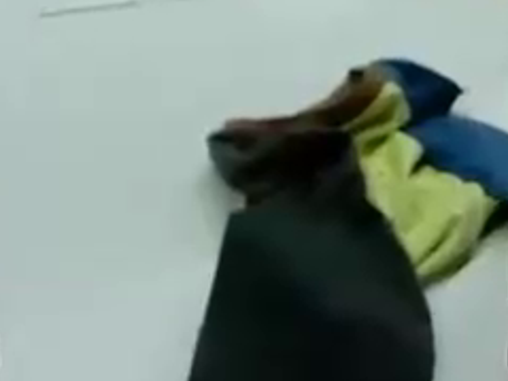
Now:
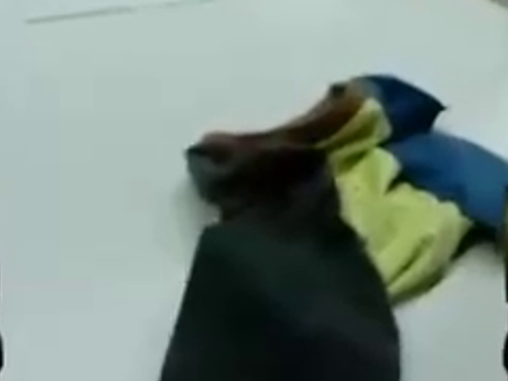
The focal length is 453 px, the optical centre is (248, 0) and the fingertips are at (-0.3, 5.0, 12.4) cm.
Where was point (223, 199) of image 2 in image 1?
[248, 185]
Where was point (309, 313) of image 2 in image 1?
[340, 297]
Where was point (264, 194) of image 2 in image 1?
[293, 177]
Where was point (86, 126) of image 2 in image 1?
[99, 119]
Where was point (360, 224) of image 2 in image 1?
[386, 206]
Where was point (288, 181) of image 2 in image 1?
[314, 165]
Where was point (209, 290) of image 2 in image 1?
[237, 277]
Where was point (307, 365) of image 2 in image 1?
[339, 349]
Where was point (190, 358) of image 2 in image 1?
[220, 348]
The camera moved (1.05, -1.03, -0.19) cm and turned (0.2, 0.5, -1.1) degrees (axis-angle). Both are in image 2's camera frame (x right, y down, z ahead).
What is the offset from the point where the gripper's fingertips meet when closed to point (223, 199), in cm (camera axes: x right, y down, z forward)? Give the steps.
Same point in image 1: (248, 185)
Lens distortion: too large to triangulate
Depth by eye ≈ 27.9 cm
Right of the camera ≈ -1.7 cm
Down from the camera ≈ 13.1 cm
From the fingertips = (right, down, depth) − fingertips = (-1.7, 13.1, 27.9) − (-0.3, 5.0, 12.4) = (-1.4, 8.1, 15.5) cm
Would closing now pinch that exact spot? no
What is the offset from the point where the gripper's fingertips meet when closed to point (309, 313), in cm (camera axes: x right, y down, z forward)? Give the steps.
Same point in image 1: (340, 297)
Lens distortion: too large to triangulate
Depth by eye ≈ 18.6 cm
Right of the camera ≈ 3.1 cm
Down from the camera ≈ 15.7 cm
From the fingertips = (right, down, depth) − fingertips = (3.1, 15.7, 18.6) − (-0.3, 5.0, 12.4) = (3.4, 10.7, 6.2) cm
Would closing now pinch that exact spot? no
